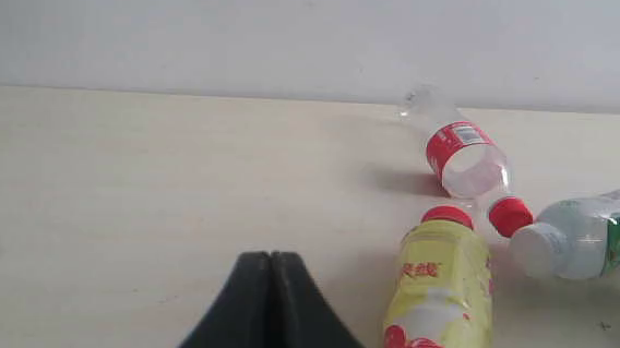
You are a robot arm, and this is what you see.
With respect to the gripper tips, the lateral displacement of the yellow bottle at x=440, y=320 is 96 mm to the right.
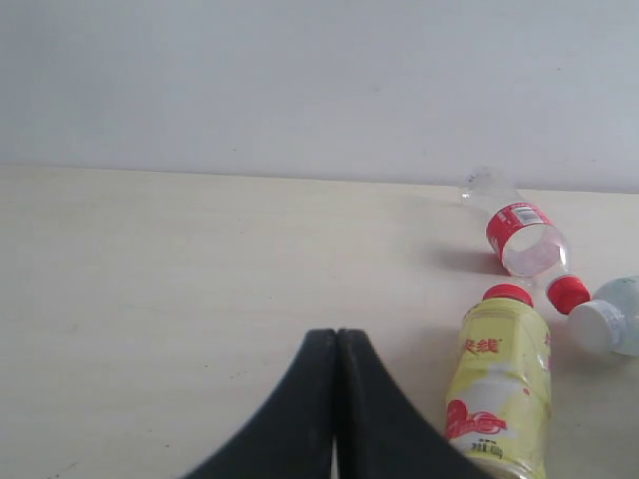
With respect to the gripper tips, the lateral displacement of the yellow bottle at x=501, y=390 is 96 mm to the right.
